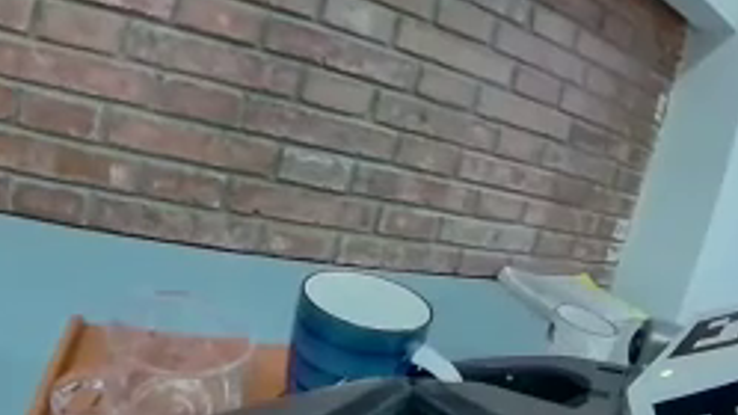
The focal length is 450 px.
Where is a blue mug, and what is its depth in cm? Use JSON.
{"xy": [354, 321], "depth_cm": 21.3}
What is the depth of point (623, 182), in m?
0.960
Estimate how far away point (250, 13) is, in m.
0.572
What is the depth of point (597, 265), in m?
0.985
